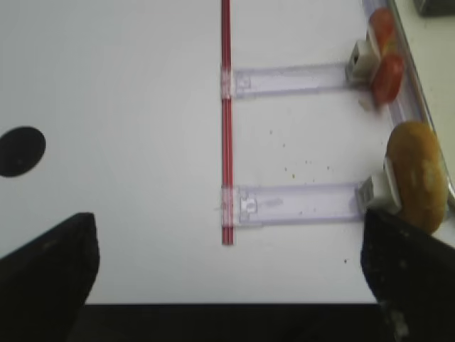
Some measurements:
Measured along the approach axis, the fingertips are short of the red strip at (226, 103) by 0.26 meters.
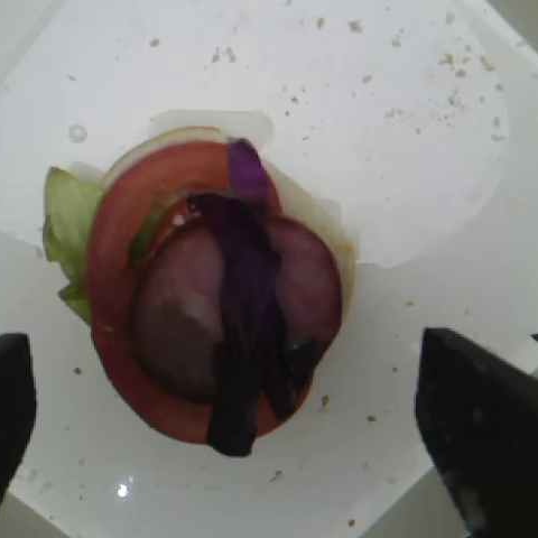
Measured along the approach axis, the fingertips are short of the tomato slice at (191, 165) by 0.05 meters.
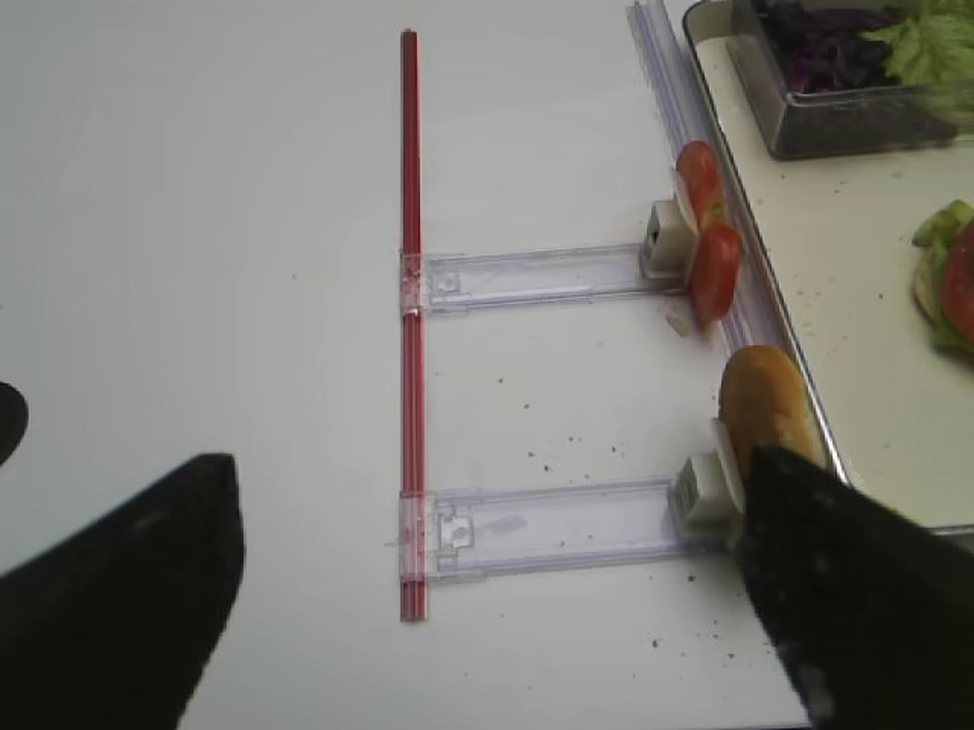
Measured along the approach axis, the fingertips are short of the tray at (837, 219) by 0.31 meters.
